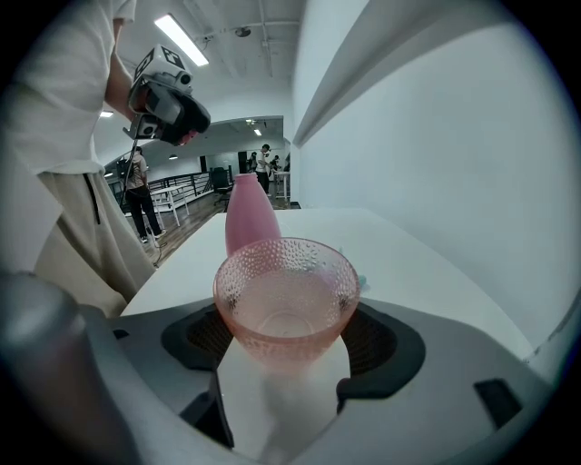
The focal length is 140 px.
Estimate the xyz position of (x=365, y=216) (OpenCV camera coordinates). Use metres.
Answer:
(0.274, -0.046, 0.447)

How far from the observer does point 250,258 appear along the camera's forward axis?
3.77 inches

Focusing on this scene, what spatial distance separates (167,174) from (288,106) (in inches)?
186.32

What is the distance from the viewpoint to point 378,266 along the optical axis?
0.214 meters

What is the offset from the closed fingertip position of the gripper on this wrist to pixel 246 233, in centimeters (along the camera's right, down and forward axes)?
(-4.2, -4.8, 5.3)

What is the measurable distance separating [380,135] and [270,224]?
610 millimetres

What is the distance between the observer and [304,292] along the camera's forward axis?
9.8 cm

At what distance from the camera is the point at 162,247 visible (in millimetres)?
1658

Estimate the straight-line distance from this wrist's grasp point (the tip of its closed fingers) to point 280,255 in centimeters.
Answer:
3.4

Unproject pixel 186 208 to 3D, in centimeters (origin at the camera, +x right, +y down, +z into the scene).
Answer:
(-259.8, -54.7, 307.1)

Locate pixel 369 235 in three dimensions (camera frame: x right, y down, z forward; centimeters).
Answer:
(20.5, 1.5, 31.7)

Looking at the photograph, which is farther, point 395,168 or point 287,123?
point 287,123

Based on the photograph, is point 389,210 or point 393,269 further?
point 389,210

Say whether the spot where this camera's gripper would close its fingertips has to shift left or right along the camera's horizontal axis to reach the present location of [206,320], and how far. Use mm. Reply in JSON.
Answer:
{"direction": "left", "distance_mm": 33}

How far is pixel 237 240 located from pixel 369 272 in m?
0.209

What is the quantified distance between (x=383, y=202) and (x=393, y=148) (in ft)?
0.685

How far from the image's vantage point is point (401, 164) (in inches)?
14.09

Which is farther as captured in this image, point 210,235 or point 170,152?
point 170,152

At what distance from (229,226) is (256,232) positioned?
1.52 inches

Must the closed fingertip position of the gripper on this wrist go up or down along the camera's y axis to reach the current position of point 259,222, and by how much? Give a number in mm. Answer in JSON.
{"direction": "up", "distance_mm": 62}

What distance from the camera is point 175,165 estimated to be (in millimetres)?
3955

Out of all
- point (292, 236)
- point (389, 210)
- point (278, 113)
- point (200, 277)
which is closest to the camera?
point (200, 277)

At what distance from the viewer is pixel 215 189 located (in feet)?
11.642

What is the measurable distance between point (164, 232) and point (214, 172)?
2.175 meters

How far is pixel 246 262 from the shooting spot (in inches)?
3.72

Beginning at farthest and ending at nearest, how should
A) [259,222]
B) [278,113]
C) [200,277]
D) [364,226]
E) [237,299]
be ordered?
[278,113] > [364,226] > [200,277] > [259,222] > [237,299]

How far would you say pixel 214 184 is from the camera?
11.599 feet
